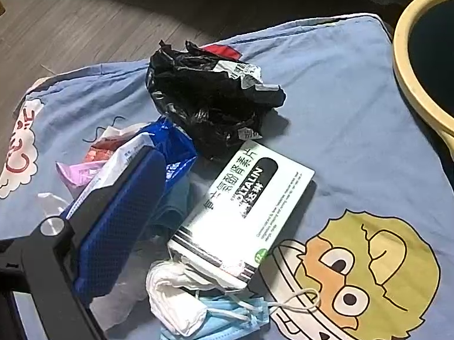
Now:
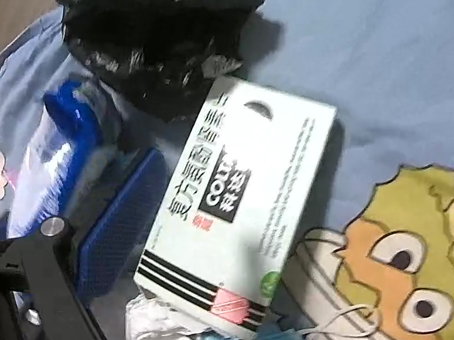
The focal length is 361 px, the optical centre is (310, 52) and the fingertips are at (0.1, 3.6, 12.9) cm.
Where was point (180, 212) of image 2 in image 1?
[212, 207]
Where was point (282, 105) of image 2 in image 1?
[284, 162]
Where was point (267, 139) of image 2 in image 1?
[272, 178]
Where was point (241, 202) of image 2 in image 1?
[252, 209]
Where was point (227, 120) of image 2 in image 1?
[250, 163]
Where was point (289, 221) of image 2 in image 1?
[277, 225]
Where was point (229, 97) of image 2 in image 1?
[253, 152]
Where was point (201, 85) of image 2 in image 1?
[236, 142]
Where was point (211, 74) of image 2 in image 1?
[243, 138]
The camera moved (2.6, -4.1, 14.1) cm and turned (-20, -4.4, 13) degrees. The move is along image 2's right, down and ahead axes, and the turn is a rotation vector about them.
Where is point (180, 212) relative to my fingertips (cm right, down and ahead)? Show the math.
In image 1: (212, 207)
Lens distortion: significant, but it mostly cancels in the depth
Corrected for the turn = (212, 207) rotated by (20, 4.4, -13) degrees = (268, 85)
Parallax in y = 85 - 212 = -127 px
Pixels from centre = 85 - 52 = 33 px
Depth = (focal length · move down - pixels from centre · move ahead) / parallax = (361 · (-4.1) - 33 · 14.1) / (-127) = (-1480.1 - 465.3) / (-127) = -1945.4 / (-127) = 15.3 cm
Right of the camera ≈ -6.2 cm
Down from the camera ≈ 7.7 cm
From the fingertips = (right, down, depth) - fingertips = (-6.2, 7.7, 15.3) - (0.1, 3.6, 12.9) = (-6.3, 4.1, 2.4) cm
Between the fingers? no
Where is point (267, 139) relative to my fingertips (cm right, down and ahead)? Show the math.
In image 1: (272, 178)
Lens distortion: too large to triangulate
Depth by eye ≈ 17.8 cm
Right of the camera = (x - centre x) · depth / focal length = (267 - 310) · 17.8 / 361 = -2.1 cm
Down from the camera = (y - centre y) · depth / focal length = (139 - 52) · 17.8 / 361 = 4.3 cm
From the fingertips = (right, down, depth) - fingertips = (-2.1, 4.3, 17.8) - (0.1, 3.6, 12.9) = (-2.2, 0.7, 4.9) cm
Between the fingers? no
